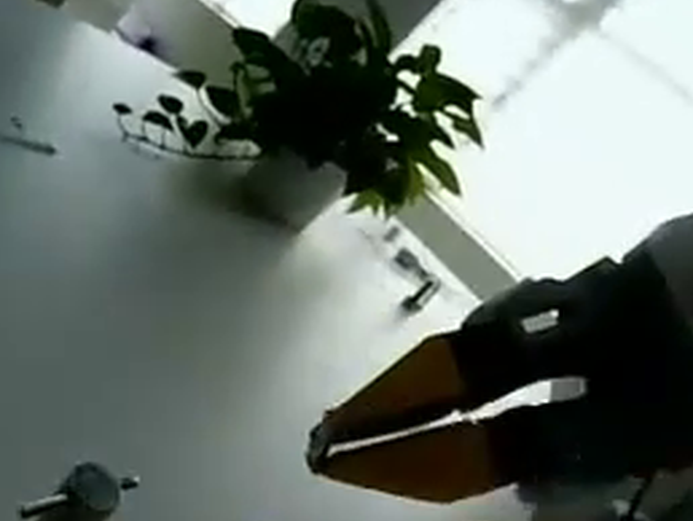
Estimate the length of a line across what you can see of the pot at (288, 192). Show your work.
True size ~ 13.4 cm
Edges: (247, 181), (333, 201)
Apparent size = sqrt((333 - 247)**2 + (201 - 181)**2) = 88 px
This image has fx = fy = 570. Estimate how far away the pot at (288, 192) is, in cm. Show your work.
Distance = focal length * true size / apparent size = 570 * 13.4 / 88 = 86.8 cm
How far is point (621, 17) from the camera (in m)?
2.216
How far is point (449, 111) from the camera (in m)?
0.811
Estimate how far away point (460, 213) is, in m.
2.483
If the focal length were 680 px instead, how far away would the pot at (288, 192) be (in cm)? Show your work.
Distance = focal length * true size / apparent size = 680 * 13.4 / 88 = 103.5 cm
